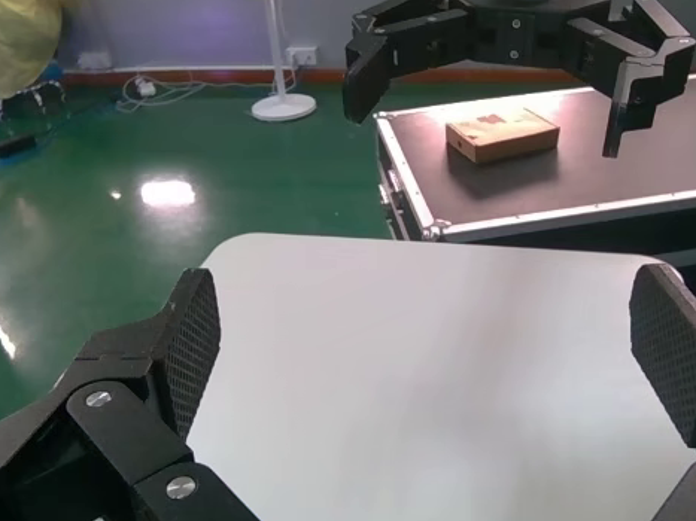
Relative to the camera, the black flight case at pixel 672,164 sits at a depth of 1388 mm.
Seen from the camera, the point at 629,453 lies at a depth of 577 mm.
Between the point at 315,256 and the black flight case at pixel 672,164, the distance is 945 mm.
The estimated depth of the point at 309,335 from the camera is 735 mm.
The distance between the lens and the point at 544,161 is 1401 mm.
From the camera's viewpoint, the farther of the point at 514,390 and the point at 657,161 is the point at 657,161.
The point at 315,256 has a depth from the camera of 865 mm.
